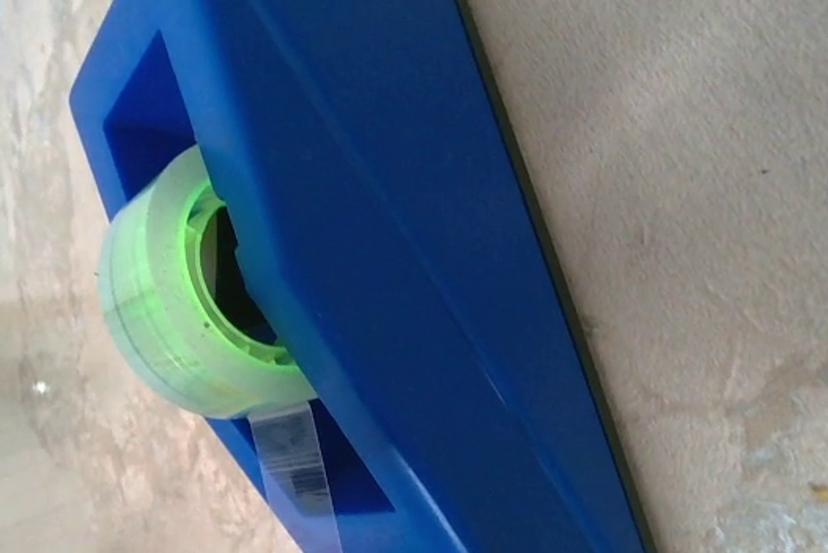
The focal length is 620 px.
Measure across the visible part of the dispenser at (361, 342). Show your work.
Actual size ≈ 7.8 cm
Edges: (180, 405), (559, 274)
Size in the image = √((559 - 180)² + (405 - 274)²) = 401 px
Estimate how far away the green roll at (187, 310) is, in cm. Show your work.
Actual size ≈ 3.9 cm
Edges: (134, 197), (238, 416)
Size in the image = √((238 - 134)² + (416 - 197)²) = 242 px
Depth = focal length · actual size / size in the image = 620 · 3.9 / 242 = 10.0 cm
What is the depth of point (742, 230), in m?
0.106
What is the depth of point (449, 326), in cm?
10.6
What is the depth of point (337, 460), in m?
0.125
